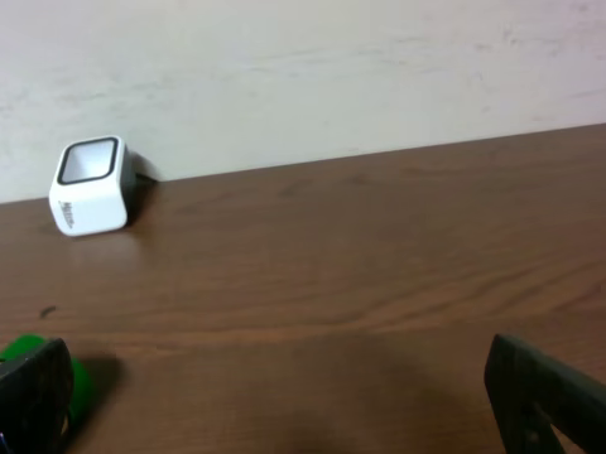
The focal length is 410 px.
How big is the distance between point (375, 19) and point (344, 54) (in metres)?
0.06

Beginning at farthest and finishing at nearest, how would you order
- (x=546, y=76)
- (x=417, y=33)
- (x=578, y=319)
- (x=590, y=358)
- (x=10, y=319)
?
(x=546, y=76) → (x=417, y=33) → (x=10, y=319) → (x=578, y=319) → (x=590, y=358)

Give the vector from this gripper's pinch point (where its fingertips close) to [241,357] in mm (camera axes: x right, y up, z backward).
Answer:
(-40, -65, -213)

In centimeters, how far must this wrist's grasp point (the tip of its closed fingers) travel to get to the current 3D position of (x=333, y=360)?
21.5

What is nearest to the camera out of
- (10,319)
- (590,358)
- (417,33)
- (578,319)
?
(590,358)

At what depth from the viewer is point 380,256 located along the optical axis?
0.40 m

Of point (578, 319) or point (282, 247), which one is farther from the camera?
point (282, 247)

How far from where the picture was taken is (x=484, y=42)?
1.779ft

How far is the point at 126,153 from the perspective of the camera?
0.54 m

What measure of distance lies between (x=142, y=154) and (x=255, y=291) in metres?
0.33

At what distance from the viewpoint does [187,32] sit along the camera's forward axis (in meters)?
0.51

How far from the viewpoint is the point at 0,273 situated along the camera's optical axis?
44.5 centimetres

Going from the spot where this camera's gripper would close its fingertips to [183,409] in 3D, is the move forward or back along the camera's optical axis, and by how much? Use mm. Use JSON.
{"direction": "forward", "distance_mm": 179}

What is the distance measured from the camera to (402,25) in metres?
0.52

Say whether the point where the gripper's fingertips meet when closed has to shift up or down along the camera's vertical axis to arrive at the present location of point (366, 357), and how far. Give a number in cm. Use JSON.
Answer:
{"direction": "down", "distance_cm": 5.9}

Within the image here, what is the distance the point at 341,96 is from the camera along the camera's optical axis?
564 millimetres

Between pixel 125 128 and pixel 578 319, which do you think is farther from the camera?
pixel 125 128

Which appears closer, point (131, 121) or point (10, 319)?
point (10, 319)

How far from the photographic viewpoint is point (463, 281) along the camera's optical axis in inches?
14.03

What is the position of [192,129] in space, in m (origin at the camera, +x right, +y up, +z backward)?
(-0.158, 0.139, -0.572)

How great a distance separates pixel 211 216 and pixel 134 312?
170 mm

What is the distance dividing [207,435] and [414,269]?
221 mm

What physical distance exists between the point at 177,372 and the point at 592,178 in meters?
0.48

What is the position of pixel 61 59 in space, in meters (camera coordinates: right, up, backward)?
(-0.317, 0.219, -0.510)

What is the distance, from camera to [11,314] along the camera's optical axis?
379 mm

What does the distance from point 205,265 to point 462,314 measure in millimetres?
242

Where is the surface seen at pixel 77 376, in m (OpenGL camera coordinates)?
(-0.156, -0.103, -0.271)
